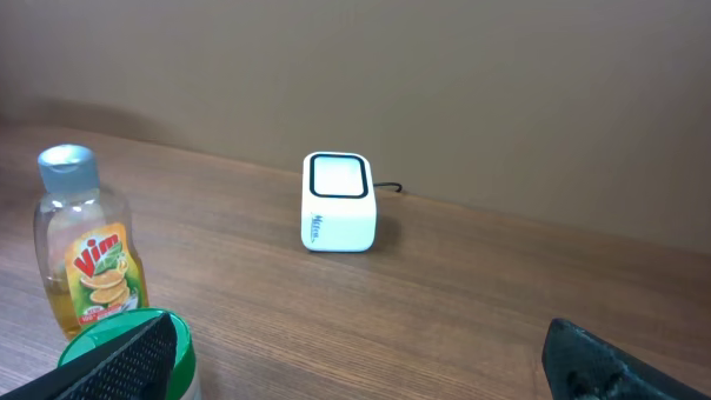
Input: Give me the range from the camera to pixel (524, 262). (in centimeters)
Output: Approximately 48.7 cm.
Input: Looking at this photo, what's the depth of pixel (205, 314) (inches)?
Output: It's 14.1 in away.
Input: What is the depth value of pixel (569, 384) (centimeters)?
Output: I'd say 8.4 cm.
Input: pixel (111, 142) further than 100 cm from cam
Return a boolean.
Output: false
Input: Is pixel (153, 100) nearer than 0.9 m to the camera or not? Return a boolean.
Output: true
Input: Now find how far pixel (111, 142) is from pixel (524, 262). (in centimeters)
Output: Roughly 76.7 cm in a straight line.
